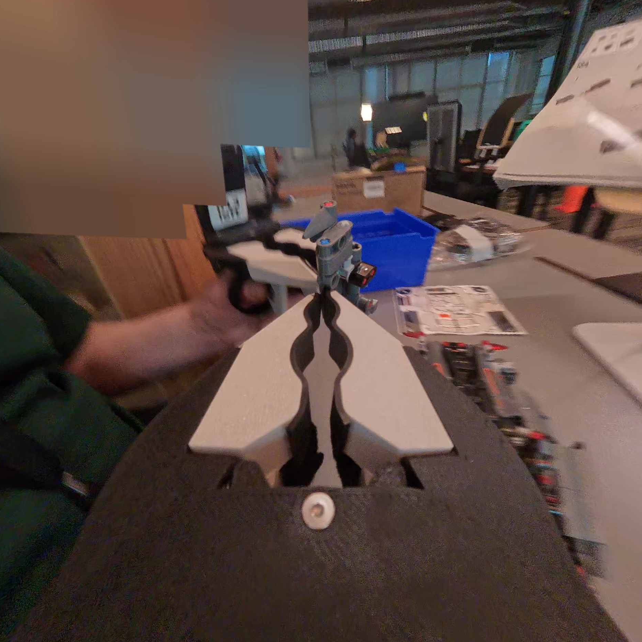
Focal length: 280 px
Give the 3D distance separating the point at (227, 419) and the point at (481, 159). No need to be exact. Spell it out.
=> Two hundred seventy-seven centimetres
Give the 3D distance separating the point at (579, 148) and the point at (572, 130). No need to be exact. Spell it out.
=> Three centimetres
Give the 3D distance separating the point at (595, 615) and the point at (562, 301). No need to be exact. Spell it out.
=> Fifty-one centimetres
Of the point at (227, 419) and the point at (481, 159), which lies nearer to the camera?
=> The point at (227, 419)
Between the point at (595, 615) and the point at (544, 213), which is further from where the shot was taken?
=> The point at (544, 213)
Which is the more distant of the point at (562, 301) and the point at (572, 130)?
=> The point at (562, 301)
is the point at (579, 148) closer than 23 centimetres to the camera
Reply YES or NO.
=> NO
